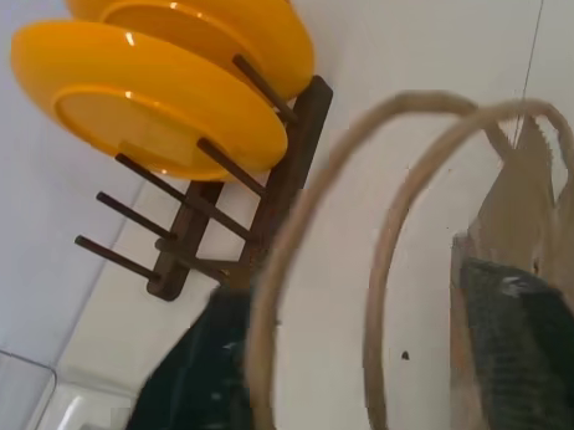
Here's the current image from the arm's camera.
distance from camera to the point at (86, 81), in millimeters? 299 mm.
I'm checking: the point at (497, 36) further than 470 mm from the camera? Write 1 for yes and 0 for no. 0
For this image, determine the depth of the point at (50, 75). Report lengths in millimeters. 303 mm.
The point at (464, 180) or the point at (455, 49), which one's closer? The point at (464, 180).
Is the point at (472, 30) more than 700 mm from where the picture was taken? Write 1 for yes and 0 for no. 0
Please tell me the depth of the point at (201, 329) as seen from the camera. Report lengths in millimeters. 76 mm.
